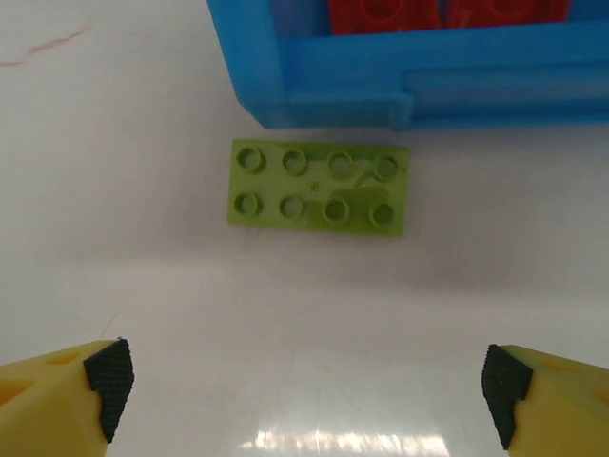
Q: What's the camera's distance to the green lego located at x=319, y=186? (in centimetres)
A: I'd say 13.1 centimetres.
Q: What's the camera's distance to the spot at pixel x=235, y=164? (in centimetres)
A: I'd say 13.2 centimetres.
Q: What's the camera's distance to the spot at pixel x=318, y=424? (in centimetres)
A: I'd say 14.3 centimetres.
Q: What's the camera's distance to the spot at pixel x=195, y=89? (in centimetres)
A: I'd say 14.5 centimetres.
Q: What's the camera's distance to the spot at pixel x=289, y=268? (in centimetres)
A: I'd say 14.3 centimetres.
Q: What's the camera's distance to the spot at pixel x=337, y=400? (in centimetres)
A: I'd say 14.2 centimetres.
